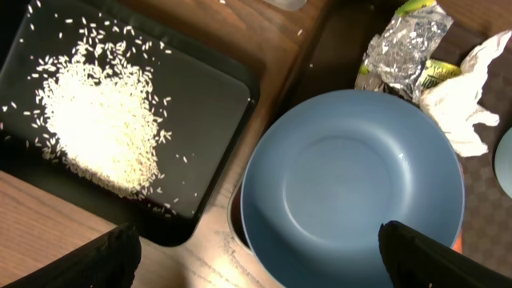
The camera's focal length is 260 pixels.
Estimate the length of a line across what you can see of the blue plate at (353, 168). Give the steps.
Physical span ≈ 19.8 cm
Edges: (242, 189), (463, 189)
Apparent span = 463 − 242 = 221 px
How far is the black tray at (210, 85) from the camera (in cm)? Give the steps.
Physical span ≈ 20.7 cm
Edges: (61, 197), (146, 17)
Apparent span = √((146 − 61)² + (197 − 17)²) = 199 px
Depth = focal length × physical span / apparent span = 260 × 20.7 / 199 = 27.0 cm
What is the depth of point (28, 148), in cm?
27.6
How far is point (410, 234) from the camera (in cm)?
8.0
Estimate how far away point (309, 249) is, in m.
0.280
